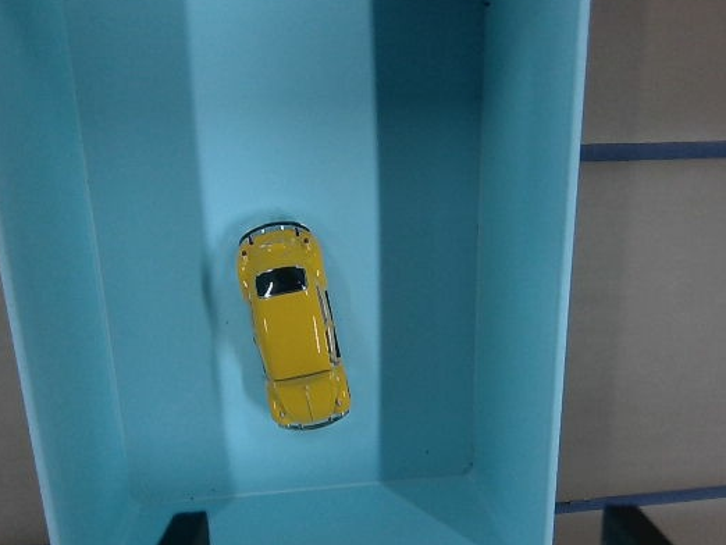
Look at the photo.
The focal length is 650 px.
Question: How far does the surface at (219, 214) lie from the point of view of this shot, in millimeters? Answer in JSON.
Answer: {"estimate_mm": 361}

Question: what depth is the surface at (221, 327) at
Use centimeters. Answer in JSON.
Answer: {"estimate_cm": 37.6}

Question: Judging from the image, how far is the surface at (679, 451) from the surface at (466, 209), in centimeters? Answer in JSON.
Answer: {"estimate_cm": 22.9}

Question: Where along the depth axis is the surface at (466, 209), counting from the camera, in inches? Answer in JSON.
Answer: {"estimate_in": 14.9}

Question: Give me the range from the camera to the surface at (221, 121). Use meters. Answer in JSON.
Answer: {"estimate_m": 0.350}

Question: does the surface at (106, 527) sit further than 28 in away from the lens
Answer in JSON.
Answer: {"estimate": false}

